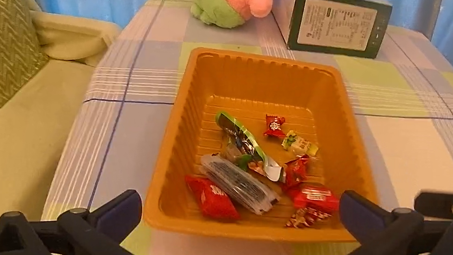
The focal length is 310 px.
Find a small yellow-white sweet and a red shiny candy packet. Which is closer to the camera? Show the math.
Small yellow-white sweet: at (300, 144), depth ≈ 38.2 cm
Red shiny candy packet: at (211, 197), depth ≈ 29.2 cm
Comparison: 29.2 < 38.2
Answer: red shiny candy packet
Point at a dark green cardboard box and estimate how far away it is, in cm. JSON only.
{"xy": [339, 25], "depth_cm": 55.0}
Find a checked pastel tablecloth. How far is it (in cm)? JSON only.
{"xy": [412, 122], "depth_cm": 46.6}
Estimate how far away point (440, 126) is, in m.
0.47
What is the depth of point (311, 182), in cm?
35.2
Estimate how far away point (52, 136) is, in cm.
77.3
